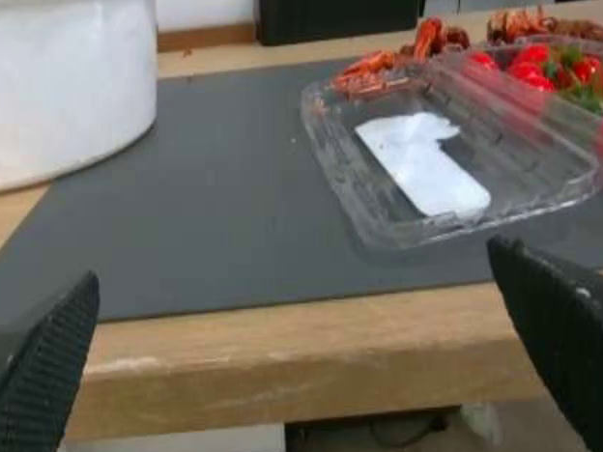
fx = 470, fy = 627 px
Operator: Tell which is farther away: the spot at pixel column 124, row 108 or the spot at pixel column 51, row 118. Reply in plain English.
Robot: Looks like the spot at pixel column 124, row 108.
Operator: Looking at this photo, what's the depth of the spot at pixel column 224, row 103? Reply in plain English.
Robot: Maybe 432 mm.
Operator: At what distance from the camera does the spot at pixel column 98, row 37 appear? Reply in plain English.
Robot: That's 291 mm.
Operator: Quick check: how far is the spot at pixel column 98, row 37 from the spot at pixel column 571, row 64? Reply in plain English.
Robot: My estimate is 302 mm.
Operator: How far away from the viewer does the spot at pixel column 592, row 93 sit? Reply in plain English.
Robot: Approximately 283 mm.
